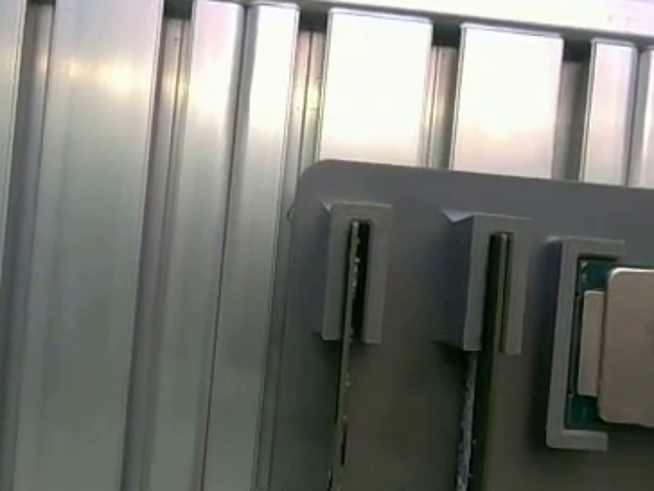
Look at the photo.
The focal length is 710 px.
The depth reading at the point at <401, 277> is 20.4 cm.
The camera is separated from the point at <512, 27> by 21.9 cm.
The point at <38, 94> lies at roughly 20.9 cm from the camera.
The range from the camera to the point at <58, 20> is 20.7 cm.
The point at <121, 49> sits 20.8 cm from the camera.
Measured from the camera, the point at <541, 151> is 21.5 cm away.
